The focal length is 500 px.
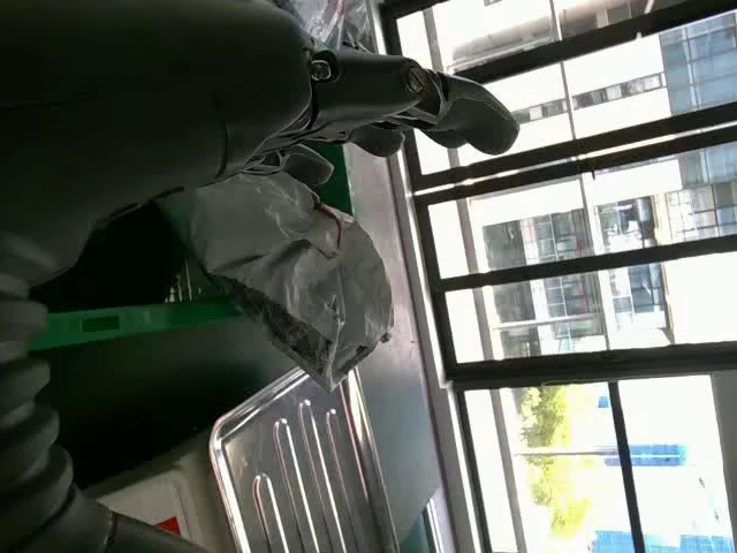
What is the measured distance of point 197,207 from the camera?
349 millimetres

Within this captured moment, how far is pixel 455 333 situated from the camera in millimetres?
3226

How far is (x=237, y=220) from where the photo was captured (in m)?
0.355

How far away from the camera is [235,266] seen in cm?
35.3

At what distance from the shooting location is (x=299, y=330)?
0.359 meters
